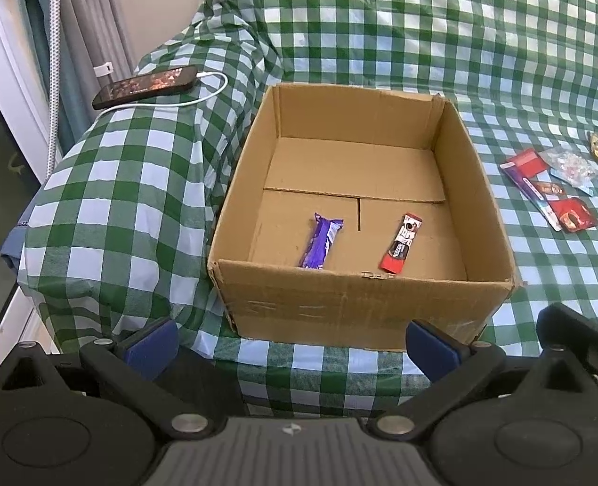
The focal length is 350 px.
Operator: which is nearer, the point at x=188, y=331 or the point at x=407, y=43
Robot: the point at x=188, y=331
Operator: Estimate the camera's range to the point at x=525, y=341.
Robot: 0.356 m
Operator: depth of the point at x=444, y=225
Robot: 0.448 m
Operator: Say the depth of the point at x=561, y=265.
Robot: 0.419 m
Operator: Figure out the depth difference between the point at x=149, y=41 and the closer point at x=238, y=109
Robot: 0.363 m
Operator: Estimate the real-world distance between the point at x=188, y=331 and the point at x=525, y=341.
Robot: 0.405 m
